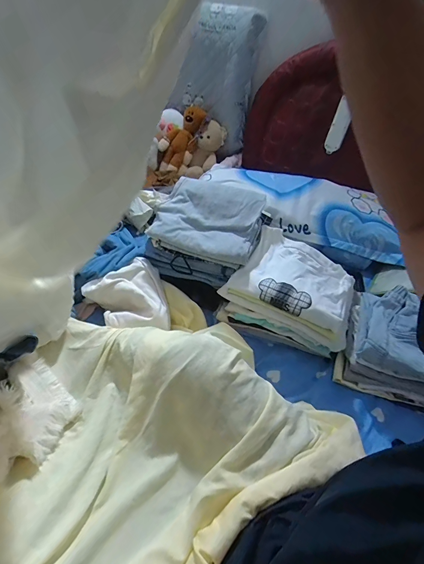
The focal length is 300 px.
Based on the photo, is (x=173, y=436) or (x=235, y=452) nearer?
(x=235, y=452)

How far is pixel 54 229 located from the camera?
0.31 metres

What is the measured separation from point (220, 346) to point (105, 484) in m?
0.27

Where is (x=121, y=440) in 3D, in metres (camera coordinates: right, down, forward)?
(-0.157, 0.275, 0.521)

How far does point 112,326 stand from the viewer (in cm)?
69.2

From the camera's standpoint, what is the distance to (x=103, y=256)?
773 mm

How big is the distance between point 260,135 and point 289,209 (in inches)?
20.76

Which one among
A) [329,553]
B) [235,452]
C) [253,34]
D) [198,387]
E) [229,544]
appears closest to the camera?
[329,553]

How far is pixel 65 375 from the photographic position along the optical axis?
1.983 feet

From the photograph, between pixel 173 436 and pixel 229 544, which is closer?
pixel 229 544

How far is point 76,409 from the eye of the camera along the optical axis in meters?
0.55

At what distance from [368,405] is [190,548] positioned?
0.46 meters

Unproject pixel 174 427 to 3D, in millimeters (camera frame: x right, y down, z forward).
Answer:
(-62, 243, 502)

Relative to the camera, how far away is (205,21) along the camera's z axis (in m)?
1.11

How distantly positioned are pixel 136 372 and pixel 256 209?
480mm

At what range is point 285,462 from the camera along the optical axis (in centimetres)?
44.1

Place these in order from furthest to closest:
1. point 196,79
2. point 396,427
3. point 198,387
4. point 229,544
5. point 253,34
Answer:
1. point 196,79
2. point 253,34
3. point 396,427
4. point 198,387
5. point 229,544

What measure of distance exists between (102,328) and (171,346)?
20.8 centimetres

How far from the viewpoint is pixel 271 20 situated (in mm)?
1092

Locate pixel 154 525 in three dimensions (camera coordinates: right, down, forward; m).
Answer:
(-0.078, 0.332, 0.412)

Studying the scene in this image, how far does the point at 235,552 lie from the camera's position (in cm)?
37.0

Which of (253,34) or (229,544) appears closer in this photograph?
(229,544)

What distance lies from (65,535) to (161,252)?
0.55 metres
